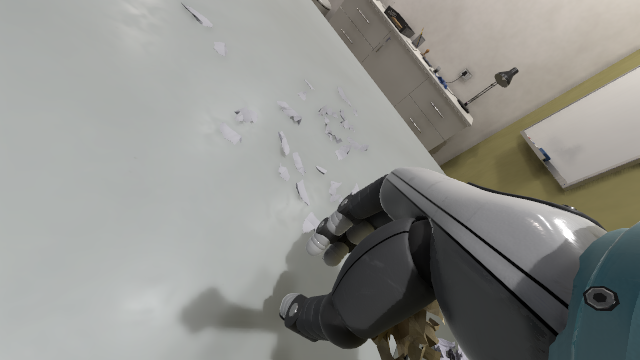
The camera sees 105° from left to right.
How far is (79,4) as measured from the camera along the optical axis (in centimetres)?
24.8

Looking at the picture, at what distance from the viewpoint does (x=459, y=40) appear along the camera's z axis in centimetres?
227.2

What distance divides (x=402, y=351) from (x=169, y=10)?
0.447 meters

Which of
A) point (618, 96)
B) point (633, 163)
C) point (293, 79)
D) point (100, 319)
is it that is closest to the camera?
point (100, 319)

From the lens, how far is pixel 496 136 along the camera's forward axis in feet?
7.219

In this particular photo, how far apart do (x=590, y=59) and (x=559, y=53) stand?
0.656 ft

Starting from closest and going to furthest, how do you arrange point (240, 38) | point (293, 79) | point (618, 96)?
1. point (240, 38)
2. point (293, 79)
3. point (618, 96)

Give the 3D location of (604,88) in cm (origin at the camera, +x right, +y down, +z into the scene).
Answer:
(167.7, -53.9, 145.4)

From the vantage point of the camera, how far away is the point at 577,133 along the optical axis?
45.08 inches

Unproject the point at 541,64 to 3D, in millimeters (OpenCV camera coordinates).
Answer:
(1833, -956, 2040)

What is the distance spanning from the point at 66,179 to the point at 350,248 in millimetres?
206

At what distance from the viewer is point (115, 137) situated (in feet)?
0.672

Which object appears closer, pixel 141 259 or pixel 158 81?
pixel 141 259

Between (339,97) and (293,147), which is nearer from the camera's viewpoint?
(293,147)

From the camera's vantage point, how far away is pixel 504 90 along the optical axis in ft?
7.269

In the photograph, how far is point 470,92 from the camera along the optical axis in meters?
2.351

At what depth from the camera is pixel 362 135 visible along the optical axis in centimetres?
51.8

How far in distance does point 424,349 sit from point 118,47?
1.177 ft

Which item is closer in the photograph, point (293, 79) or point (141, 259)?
point (141, 259)

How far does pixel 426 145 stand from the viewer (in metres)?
2.283

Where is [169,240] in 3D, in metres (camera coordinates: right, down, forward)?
(-0.117, 0.047, 0.191)

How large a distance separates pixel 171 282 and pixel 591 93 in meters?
2.318

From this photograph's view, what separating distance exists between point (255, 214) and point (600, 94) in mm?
2094
